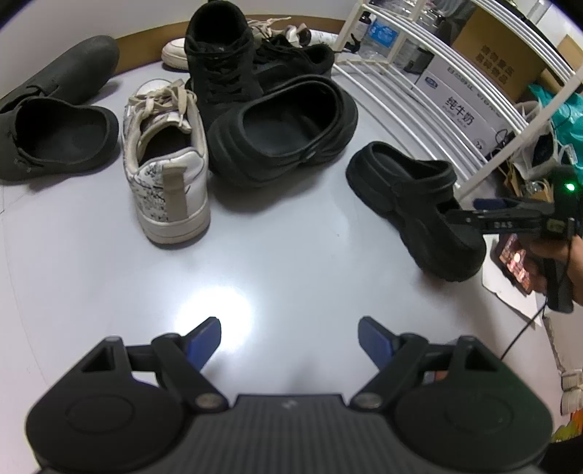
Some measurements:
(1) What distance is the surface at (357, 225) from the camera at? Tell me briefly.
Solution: It's about 37.3cm away.
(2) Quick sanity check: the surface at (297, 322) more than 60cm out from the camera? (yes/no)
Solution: no
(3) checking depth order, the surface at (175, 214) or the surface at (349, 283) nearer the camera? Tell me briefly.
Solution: It's the surface at (175, 214).
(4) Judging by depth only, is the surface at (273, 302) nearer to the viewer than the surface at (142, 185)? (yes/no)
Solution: no
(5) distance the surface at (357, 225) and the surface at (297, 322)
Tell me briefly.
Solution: 16.5cm or so.
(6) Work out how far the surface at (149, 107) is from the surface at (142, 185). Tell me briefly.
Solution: approx 9.9cm
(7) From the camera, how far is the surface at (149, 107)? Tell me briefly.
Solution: 23.4cm.
